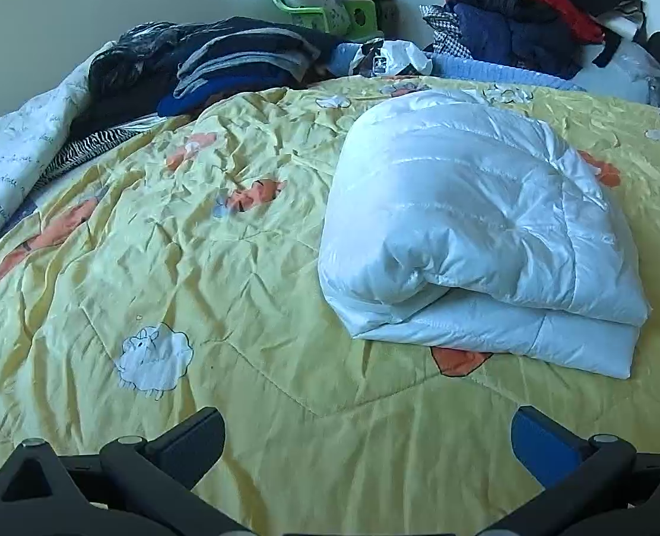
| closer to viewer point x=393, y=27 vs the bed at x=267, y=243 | The bed at x=267, y=243. |
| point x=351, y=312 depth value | 31.5 cm. |
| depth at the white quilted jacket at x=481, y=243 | 26.0 cm. |
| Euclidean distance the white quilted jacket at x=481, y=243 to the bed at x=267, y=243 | 22.4 cm. |
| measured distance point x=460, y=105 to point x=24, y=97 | 194.0 cm. |
